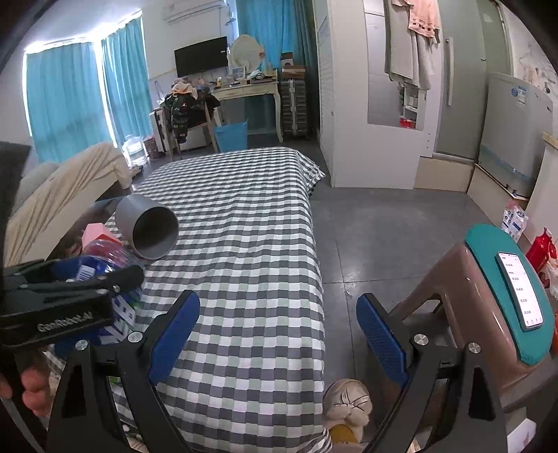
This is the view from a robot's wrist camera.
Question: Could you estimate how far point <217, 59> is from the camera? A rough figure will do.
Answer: 190 cm, roughly.

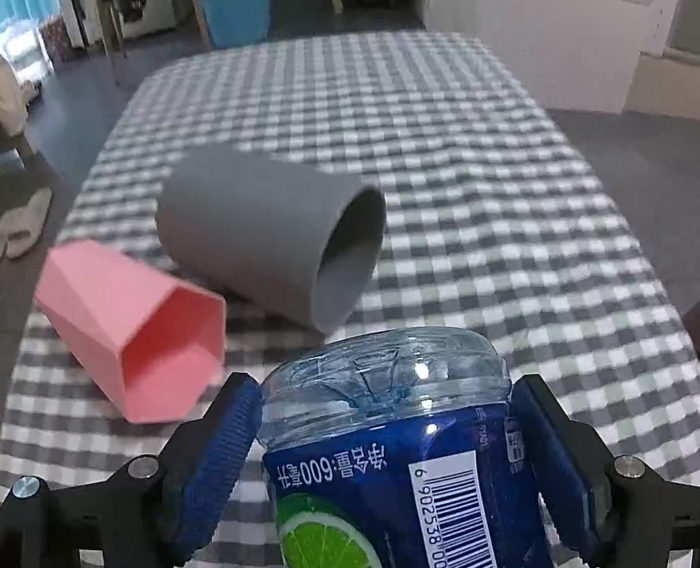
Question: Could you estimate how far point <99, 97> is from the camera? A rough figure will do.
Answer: 158 cm, roughly.

